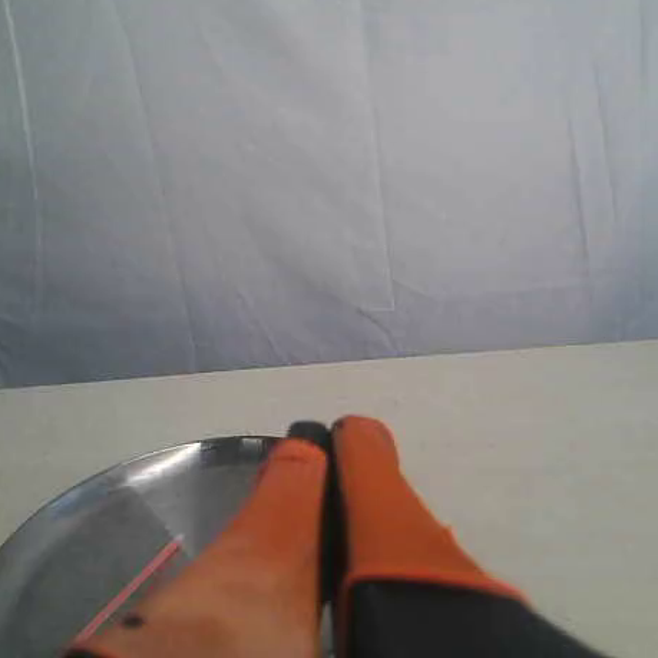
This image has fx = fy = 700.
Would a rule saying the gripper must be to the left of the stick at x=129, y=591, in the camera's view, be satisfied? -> no
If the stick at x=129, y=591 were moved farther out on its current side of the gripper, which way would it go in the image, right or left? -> left
